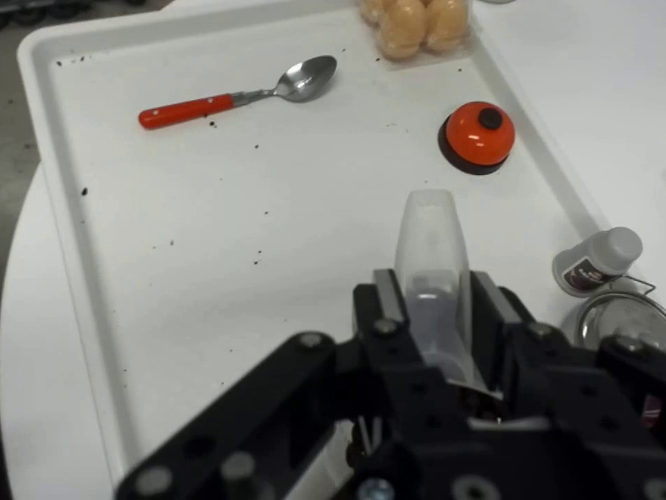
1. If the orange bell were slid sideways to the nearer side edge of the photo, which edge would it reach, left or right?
Right.
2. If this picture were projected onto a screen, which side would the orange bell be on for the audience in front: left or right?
Right.
